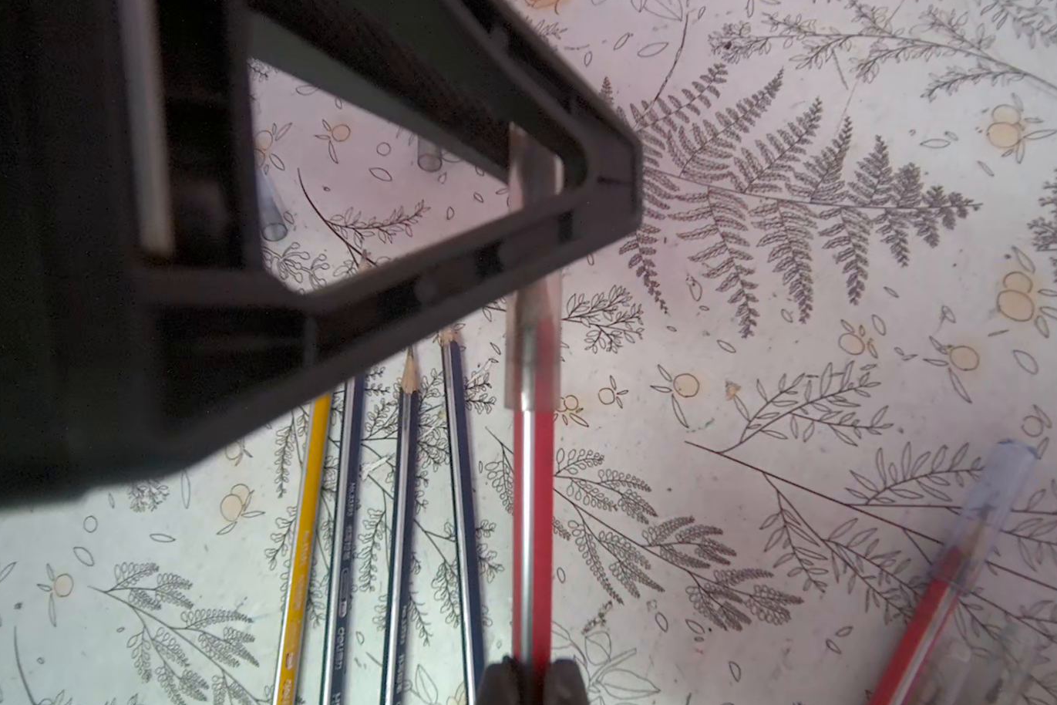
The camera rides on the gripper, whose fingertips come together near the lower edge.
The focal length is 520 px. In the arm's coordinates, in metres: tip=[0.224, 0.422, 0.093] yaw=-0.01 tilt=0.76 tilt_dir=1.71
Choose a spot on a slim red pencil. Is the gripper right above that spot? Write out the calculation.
Slim red pencil: pixel (533, 527)
Spot straight below the gripper: (565, 642)
Offset right in the picture ≈ 0.002 m
Offset up in the picture ≈ 0.029 m
Picture right, in the arm's axes = (cos(yaw), sin(yaw)) = (cos(-0.01), sin(-0.01)) = (1.000, -0.010)
Picture up, in the arm's axes = (-sin(yaw), cos(yaw)) = (0.010, 1.000)
Move = offset right · picture right + offset up · picture up = 0.002 · (1.000, -0.010) + 0.029 · (0.010, 1.000) = (0.002, 0.029) m
Goal = tip + move = (0.224, 0.422) + (0.002, 0.029) = (0.226, 0.451) m
Length of the move = √(0.002² + 0.029²) = 0.029 m
Lined up (within 0.02 m)? 0.029 ≥ 0.02, so no
